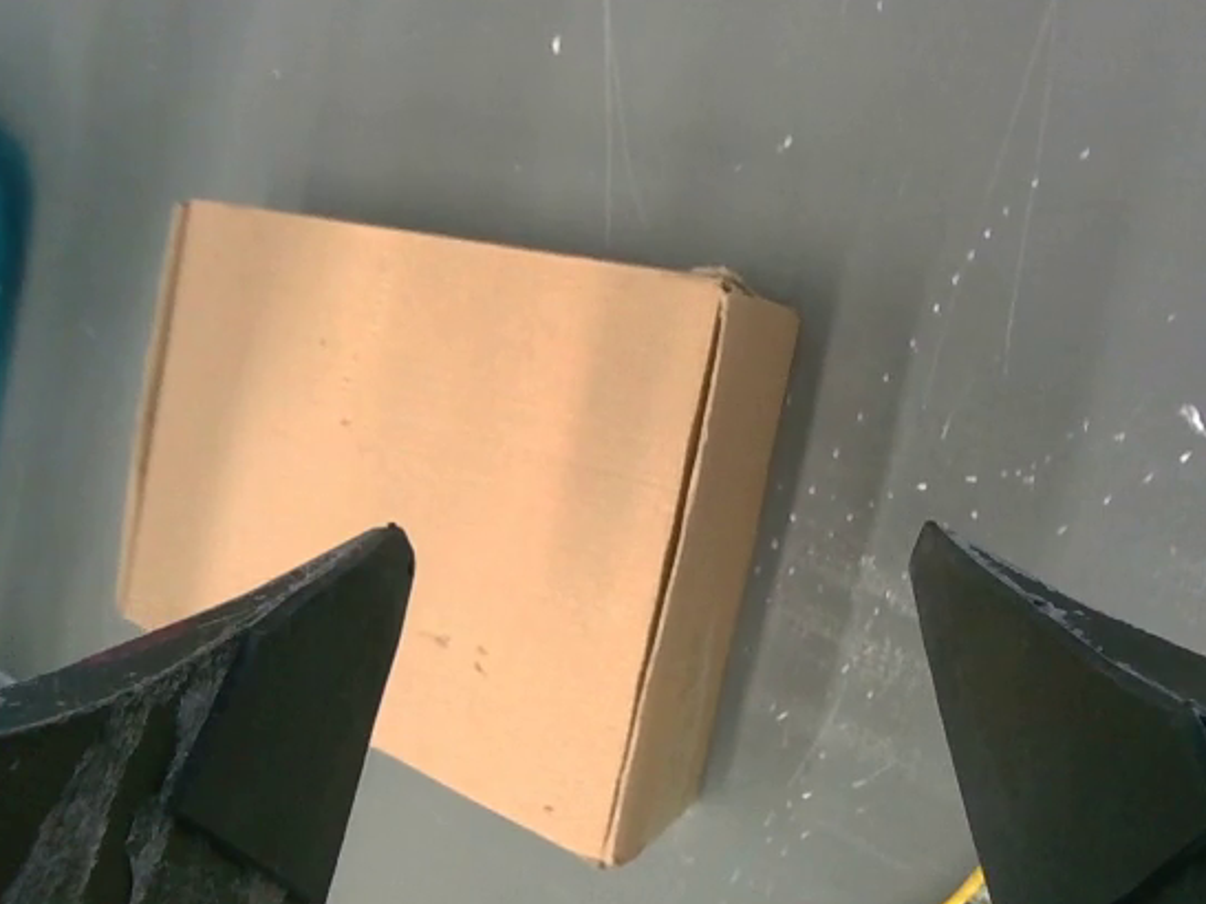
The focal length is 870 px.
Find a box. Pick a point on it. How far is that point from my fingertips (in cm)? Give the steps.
Where the fingertips would meet: pixel (659, 550), depth ≈ 14.9 cm
Box: pixel (561, 420), depth ≈ 27.6 cm
Ahead = object depth − fingertip depth = 27.6 − 14.9 = 12.7 cm
Right of the fingertips ≈ -3.5 cm
Down from the fingertips ≈ -2.4 cm
Total distance = √(ahead² + right² + down²) = √(12.7² + (-3.5)² + (-2.4)²) = 13.4 cm
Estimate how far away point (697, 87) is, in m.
0.32
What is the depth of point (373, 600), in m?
0.14
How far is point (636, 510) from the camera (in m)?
0.26
